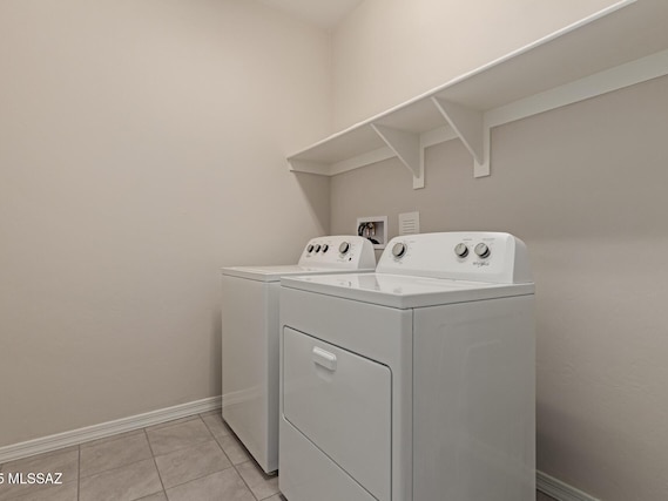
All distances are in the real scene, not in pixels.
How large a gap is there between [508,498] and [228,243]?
1.85 metres

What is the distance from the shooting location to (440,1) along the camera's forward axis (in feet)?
6.04

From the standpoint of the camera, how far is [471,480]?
1002 mm

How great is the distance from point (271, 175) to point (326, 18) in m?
1.22

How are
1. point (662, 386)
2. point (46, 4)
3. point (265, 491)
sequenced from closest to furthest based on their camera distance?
point (662, 386), point (265, 491), point (46, 4)

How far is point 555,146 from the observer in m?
1.39

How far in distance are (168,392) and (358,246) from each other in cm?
137

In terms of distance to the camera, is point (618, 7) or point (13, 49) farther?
point (13, 49)

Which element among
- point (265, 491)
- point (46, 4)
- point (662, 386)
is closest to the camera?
point (662, 386)

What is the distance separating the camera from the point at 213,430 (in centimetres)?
196

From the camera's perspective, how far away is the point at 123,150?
193 cm

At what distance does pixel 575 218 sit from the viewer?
133cm

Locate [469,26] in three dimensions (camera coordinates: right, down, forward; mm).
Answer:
(644, -1069, 1705)

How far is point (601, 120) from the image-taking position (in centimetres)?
127

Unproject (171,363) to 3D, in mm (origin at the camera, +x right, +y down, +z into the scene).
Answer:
(-936, 651, 2080)

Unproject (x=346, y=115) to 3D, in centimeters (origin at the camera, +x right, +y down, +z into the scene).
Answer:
(9, -97, 257)

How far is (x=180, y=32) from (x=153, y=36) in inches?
6.3

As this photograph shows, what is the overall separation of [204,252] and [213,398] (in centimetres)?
89

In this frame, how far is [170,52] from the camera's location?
2070 mm

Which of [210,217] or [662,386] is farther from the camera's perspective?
[210,217]

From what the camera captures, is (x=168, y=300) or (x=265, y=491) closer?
(x=265, y=491)

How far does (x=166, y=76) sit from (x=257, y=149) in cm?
64

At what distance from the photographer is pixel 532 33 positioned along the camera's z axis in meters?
1.45
